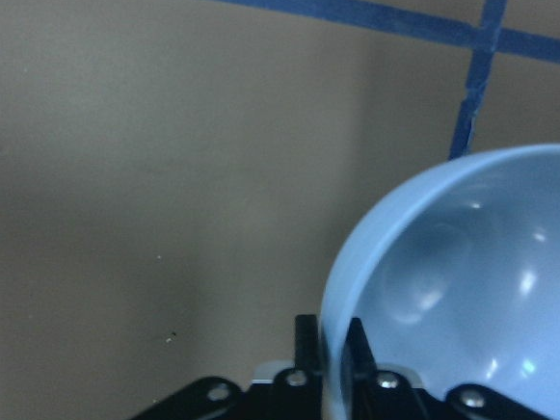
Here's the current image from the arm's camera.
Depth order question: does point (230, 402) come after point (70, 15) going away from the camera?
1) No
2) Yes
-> 1
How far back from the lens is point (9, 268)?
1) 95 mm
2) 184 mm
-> 2
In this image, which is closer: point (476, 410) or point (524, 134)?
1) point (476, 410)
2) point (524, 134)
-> 1
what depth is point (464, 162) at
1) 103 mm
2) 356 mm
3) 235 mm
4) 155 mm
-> 4
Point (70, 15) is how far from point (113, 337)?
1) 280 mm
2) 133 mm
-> 2
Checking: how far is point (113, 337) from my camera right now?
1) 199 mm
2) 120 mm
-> 1
